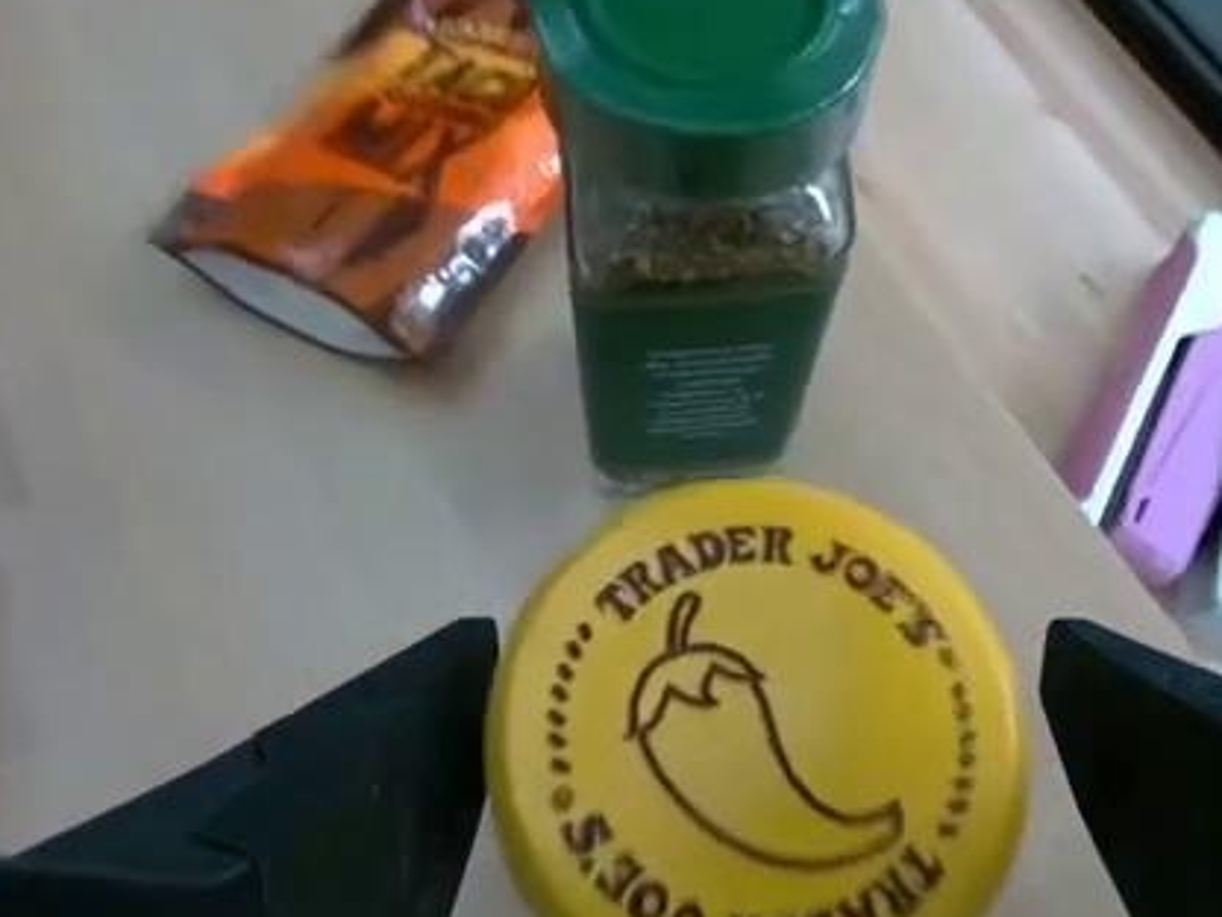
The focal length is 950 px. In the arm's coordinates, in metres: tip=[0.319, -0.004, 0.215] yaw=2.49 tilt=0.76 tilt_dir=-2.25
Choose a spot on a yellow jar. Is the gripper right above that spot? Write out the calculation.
Yellow jar: at (753, 736)
Spot straight below the gripper: (777, 658)
Error right in the picture ≈ -0.005 m
Error up in the picture ≈ -0.013 m
Picture right, in the arm's axes = (cos(yaw), sin(yaw)) = (cos(2.49), sin(2.49)) = (-0.795, 0.606)
Picture up, in the arm's axes = (-sin(yaw), cos(yaw)) = (-0.606, -0.795)
Move = error right × picture right + error up × picture up = -0.005 × (-0.795, 0.606) + (-0.013) × (-0.606, -0.795) = (0.012, 0.007) m
Goal = tip + move = (0.319, -0.004) + (0.012, 0.007) = (0.331, 0.003) m
Length of the move = √(0.012² + 0.007²) = 0.014 m
Lined up (within 0.02 m)? 0.014 < 0.02, so yes
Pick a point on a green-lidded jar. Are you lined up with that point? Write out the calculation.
Green-lidded jar: at (709, 198)
Spot straight below the gripper: (777, 658)
Error right in the picture ≈ -0.009 m
Error up in the picture ≈ 0.056 m
Picture right, in the arm's axes = (cos(yaw), sin(yaw)) = (cos(2.49), sin(2.49)) = (-0.795, 0.606)
Picture up, in the arm's axes = (-sin(yaw), cos(yaw)) = (-0.606, -0.795)
Move = error right × picture right + error up × picture up = -0.009 × (-0.795, 0.606) + 0.056 × (-0.606, -0.795) = (-0.027, -0.050) m
Goal = tip + move = (0.319, -0.004) + (-0.027, -0.050) = (0.292, -0.054) m
Length of the move = √((-0.027)² + (-0.050)²) = 0.057 m
Lined up (within 0.02 m)? 0.057 ≥ 0.02, so no
